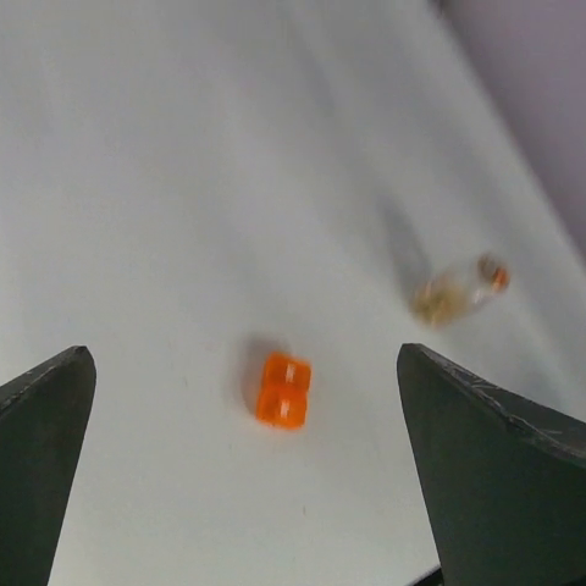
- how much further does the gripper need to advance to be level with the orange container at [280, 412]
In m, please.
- Estimated 0.120 m.
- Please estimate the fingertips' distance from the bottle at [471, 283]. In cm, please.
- About 39.7 cm.
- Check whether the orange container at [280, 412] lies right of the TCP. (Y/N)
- Y
